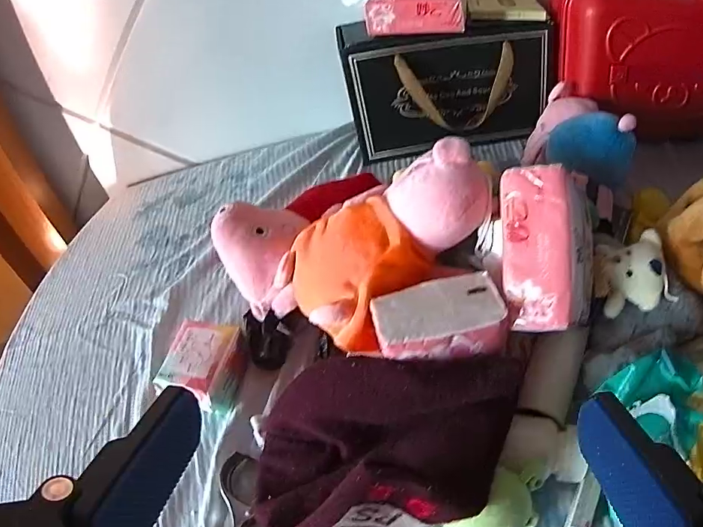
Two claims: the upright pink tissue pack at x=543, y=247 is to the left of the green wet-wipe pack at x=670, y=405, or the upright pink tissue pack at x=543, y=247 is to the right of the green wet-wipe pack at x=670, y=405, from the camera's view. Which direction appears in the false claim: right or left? right
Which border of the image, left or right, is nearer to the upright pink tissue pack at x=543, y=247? right
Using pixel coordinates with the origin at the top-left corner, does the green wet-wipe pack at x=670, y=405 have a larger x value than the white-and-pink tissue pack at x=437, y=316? yes
